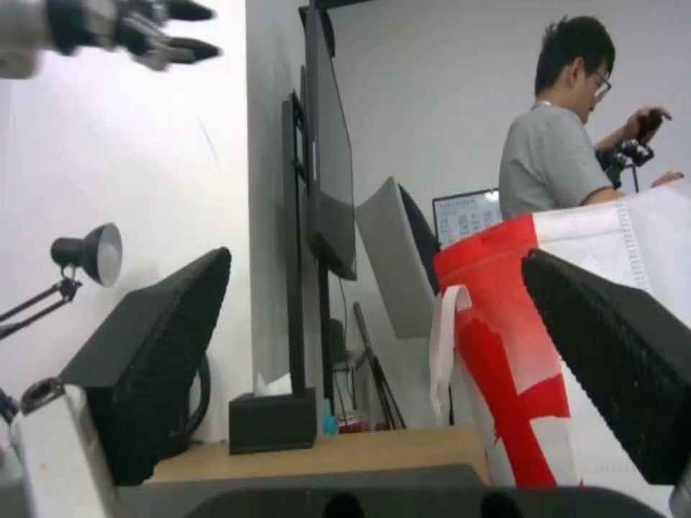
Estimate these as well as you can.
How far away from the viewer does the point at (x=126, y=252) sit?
108 cm from the camera.
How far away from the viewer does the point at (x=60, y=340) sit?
104 cm from the camera.
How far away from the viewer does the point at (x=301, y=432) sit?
83 cm from the camera.
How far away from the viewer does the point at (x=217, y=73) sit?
111 cm from the camera.
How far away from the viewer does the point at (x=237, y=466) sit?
75 cm from the camera.
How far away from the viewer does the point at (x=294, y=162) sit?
119 cm from the camera.
